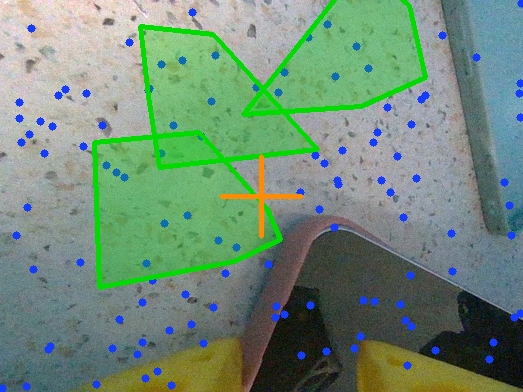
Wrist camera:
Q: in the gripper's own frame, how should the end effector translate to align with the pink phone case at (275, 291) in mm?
left: 7 millimetres, then up: 12 millimetres

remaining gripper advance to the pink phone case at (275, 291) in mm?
13 millimetres

